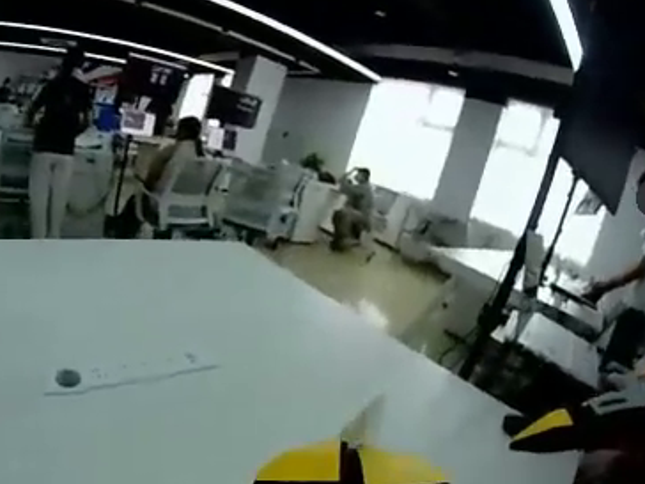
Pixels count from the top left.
Q1. What's the depth to the spot at pixel (406, 376)?
A. 0.5 m
B. 0.7 m
C. 1.0 m
A1. B. 0.7 m

Q2. From where this photo was taken, how far away is the spot at pixel (390, 183)?
A. 5.4 m
B. 9.6 m
A2. A. 5.4 m

Q3. what depth is the spot at pixel (289, 130) at
A. 14.1 m
B. 6.6 m
C. 3.1 m
D. 29.9 m
A3. B. 6.6 m

